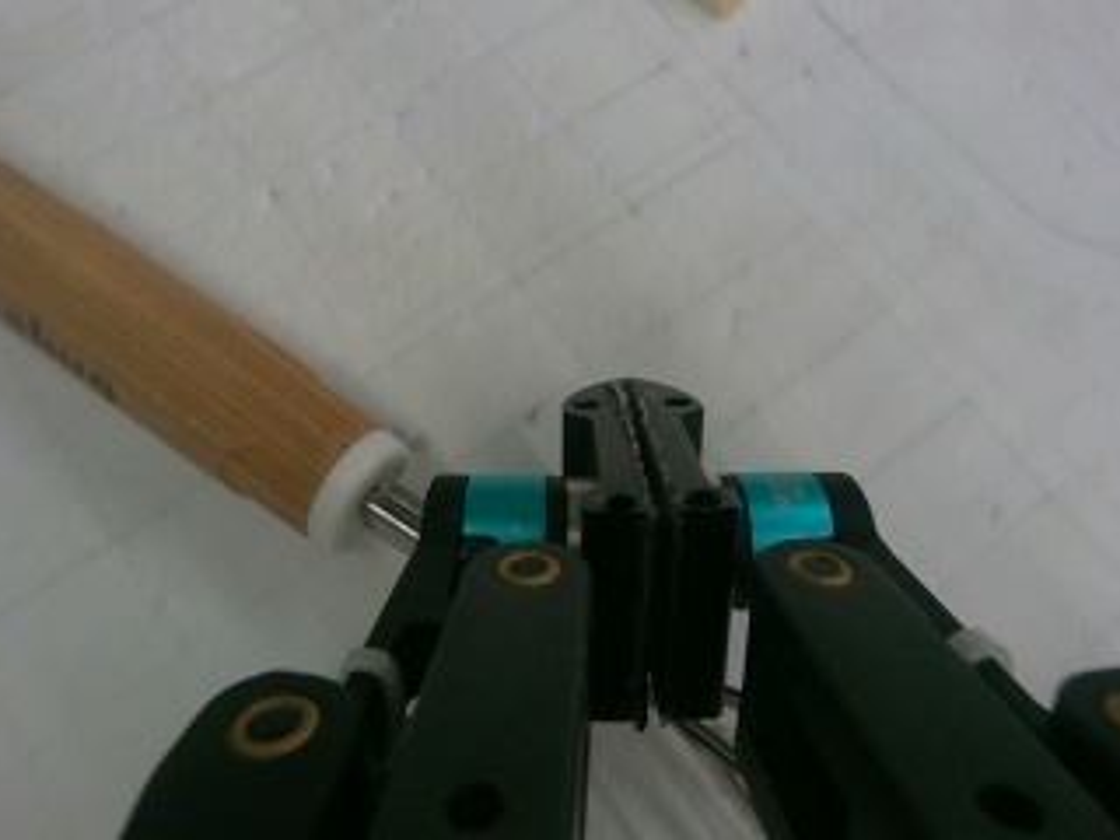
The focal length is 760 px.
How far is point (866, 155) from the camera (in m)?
0.134
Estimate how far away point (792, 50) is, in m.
0.139
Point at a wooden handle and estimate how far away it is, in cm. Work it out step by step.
Pixel: (176, 362)
Edge pixels: (27, 333), (99, 225)
Size in pixels = sqrt((99 - 27)^2 + (333 - 225)^2) = 130 px
Real size: about 2.0 cm
Depth = focal length * real size / size in pixels = 760 * 2.0 / 130 = 11.7 cm
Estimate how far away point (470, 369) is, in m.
0.119
